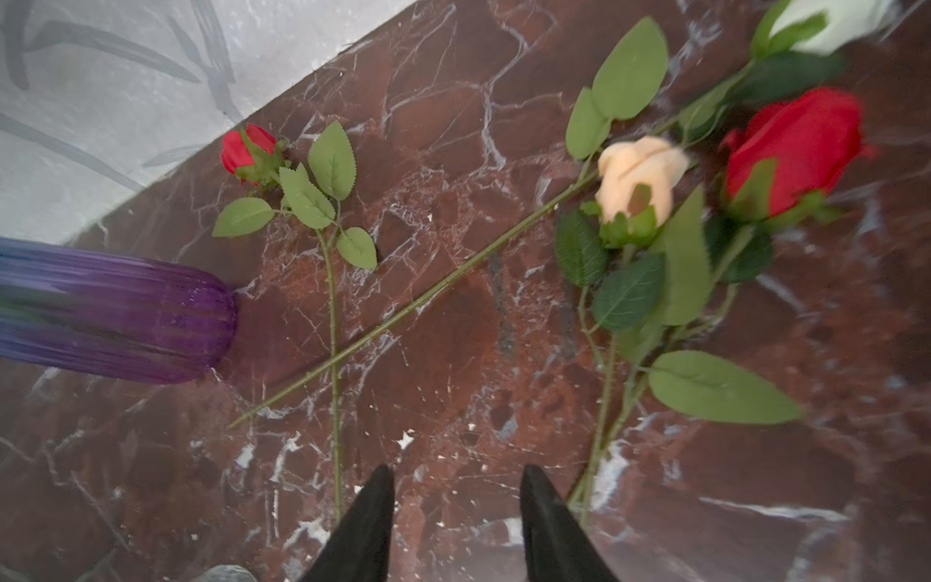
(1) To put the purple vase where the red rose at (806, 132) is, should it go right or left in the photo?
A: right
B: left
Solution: A
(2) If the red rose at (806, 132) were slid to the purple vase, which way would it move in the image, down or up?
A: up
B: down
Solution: B
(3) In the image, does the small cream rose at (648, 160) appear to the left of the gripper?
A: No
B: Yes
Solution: A
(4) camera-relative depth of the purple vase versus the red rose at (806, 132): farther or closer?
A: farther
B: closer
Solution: A
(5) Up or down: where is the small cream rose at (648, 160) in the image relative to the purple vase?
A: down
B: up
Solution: B
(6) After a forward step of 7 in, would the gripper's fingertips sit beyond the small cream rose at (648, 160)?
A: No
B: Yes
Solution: B
